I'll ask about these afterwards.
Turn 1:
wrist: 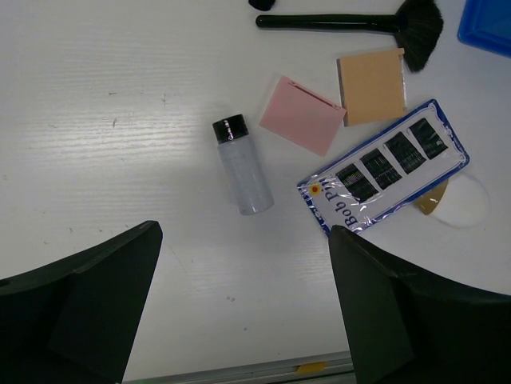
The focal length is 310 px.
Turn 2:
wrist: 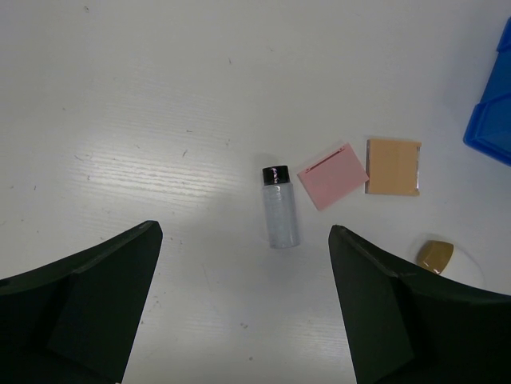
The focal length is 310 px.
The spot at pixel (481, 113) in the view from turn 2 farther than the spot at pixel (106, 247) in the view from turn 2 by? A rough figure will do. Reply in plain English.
29 cm more distance.
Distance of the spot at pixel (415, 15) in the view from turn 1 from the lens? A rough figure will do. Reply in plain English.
31 cm from the camera.
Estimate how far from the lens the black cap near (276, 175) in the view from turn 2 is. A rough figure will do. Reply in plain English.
About 34 cm.
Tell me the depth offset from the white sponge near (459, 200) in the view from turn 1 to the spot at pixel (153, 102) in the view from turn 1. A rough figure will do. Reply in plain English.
Looks like -5 cm.
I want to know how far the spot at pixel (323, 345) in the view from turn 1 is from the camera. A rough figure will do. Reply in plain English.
36 cm from the camera.
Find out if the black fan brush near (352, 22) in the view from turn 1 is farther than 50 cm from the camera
no
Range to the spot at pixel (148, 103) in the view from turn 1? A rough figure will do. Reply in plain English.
29 cm or so.
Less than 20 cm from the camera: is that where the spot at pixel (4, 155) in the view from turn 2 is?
no
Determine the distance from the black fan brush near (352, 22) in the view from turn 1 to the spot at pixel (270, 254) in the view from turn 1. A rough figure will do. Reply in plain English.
They're about 24 cm apart.
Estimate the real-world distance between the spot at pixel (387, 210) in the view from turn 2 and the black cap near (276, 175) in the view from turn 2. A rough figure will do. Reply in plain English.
15 cm
